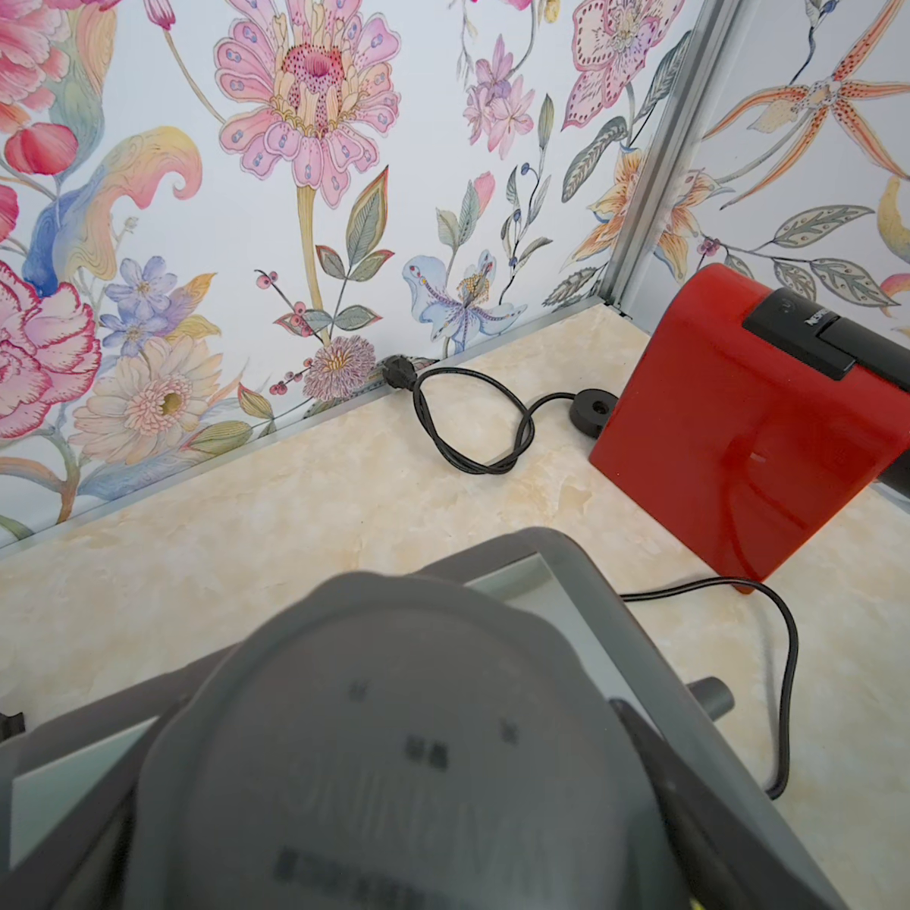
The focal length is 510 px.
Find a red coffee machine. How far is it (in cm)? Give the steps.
Location: (770, 409)
Opposite edges: (727, 574), (860, 325)
Size in the image = √((860 - 727)² + (574 - 325)²) = 282 px
True size ≈ 21.2 cm
Depth = focal length × true size / size in the image = 510 × 21.2 / 282 = 38.3 cm
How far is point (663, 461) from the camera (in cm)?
47.1
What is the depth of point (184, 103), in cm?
33.7
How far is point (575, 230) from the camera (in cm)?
66.7
